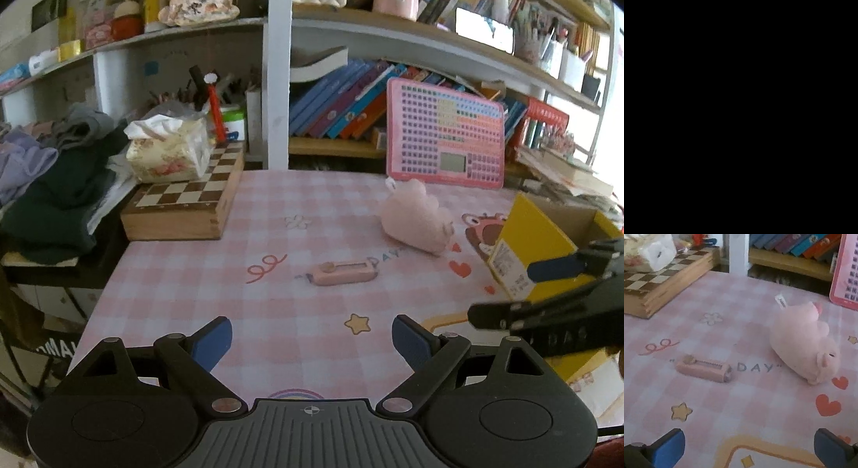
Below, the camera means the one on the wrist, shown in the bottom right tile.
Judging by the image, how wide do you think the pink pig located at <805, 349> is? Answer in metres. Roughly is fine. Approximately 0.07 m.
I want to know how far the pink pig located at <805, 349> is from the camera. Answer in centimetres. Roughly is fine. Approximately 29 cm.
